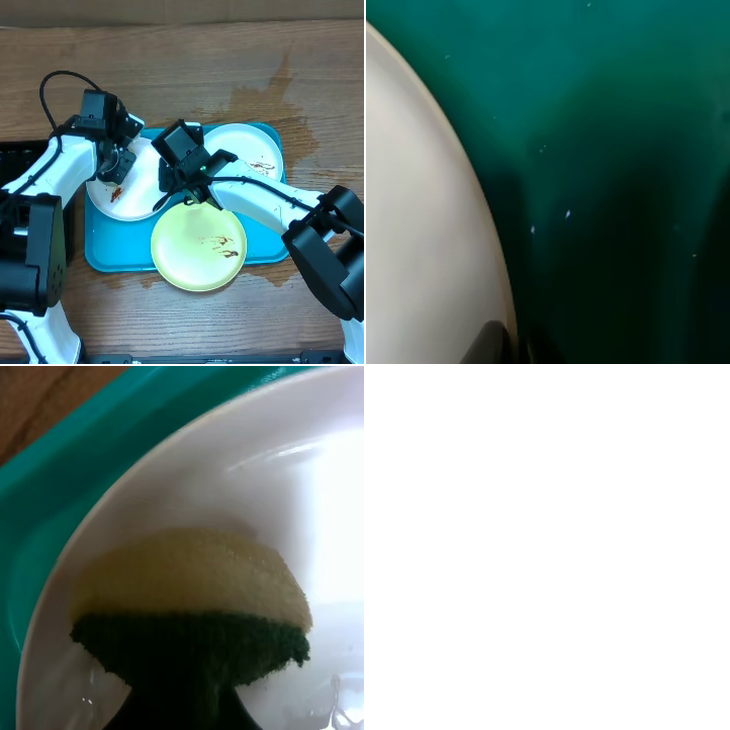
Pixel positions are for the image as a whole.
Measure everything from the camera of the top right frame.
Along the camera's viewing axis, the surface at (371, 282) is 114 millimeters out.
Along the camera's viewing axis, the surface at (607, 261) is 109 millimeters out.
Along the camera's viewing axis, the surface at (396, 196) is 112 millimeters out.
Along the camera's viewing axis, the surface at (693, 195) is 106 millimeters out.
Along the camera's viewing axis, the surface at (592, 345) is 110 millimeters out.
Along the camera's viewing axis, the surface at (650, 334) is 107 millimeters out.
